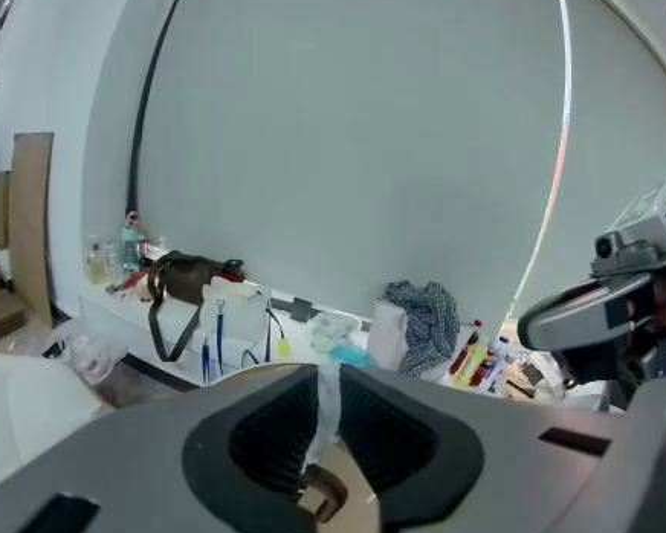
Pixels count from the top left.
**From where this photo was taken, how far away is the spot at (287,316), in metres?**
Around 0.959 metres.

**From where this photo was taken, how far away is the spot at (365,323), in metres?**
Around 0.908 metres.

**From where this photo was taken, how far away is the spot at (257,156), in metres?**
Around 0.746 metres.

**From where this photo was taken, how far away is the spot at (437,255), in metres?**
Around 0.794 metres.

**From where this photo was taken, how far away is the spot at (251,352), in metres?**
Around 0.729 metres.

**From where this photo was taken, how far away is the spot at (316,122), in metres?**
Around 0.692 metres.

